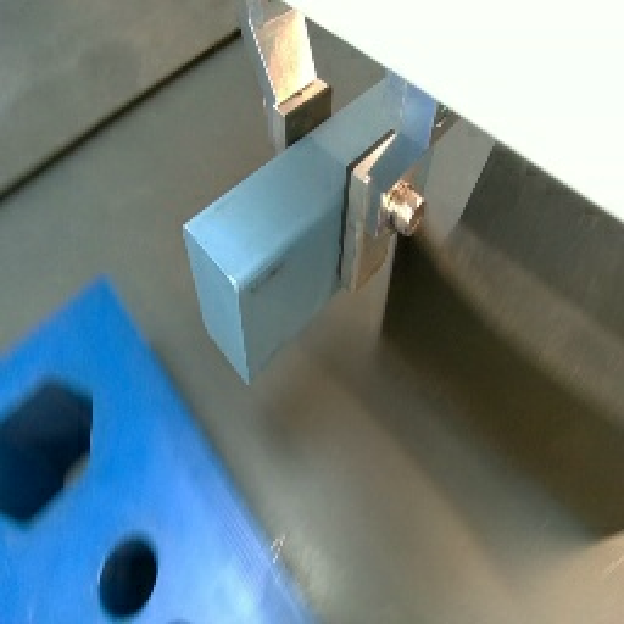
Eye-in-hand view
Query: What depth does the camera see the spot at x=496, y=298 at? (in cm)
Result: 21.1 centimeters
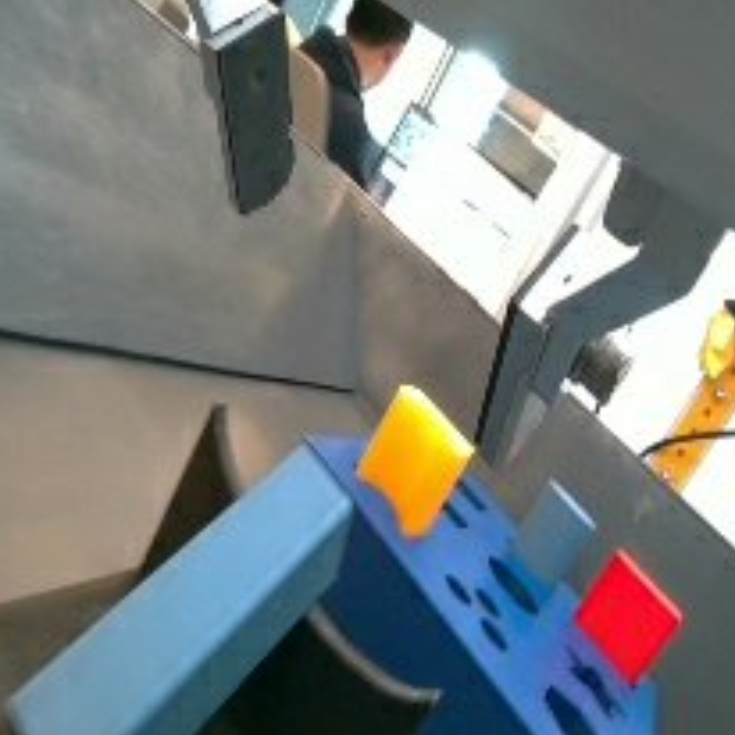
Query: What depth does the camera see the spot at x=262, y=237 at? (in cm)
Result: 52.3 centimeters
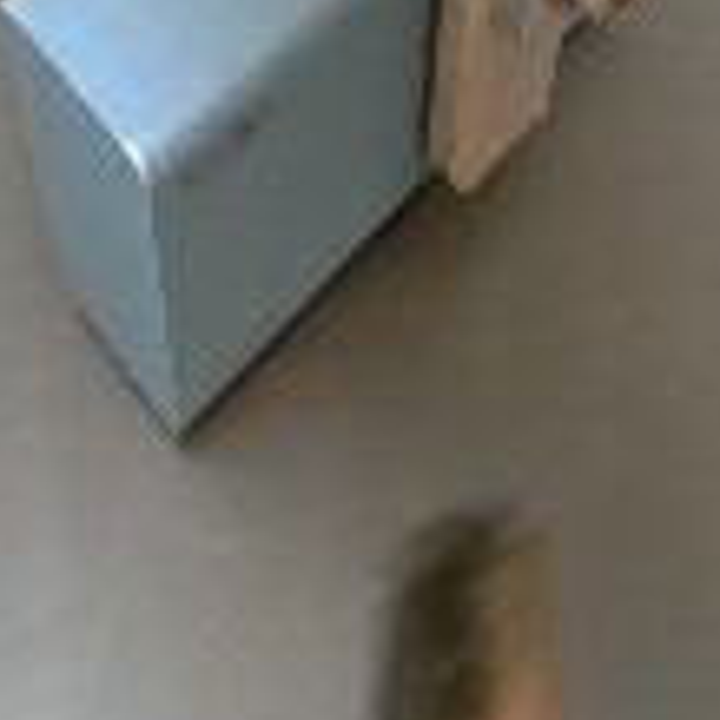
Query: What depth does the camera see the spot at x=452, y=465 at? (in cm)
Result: 13.4 centimeters
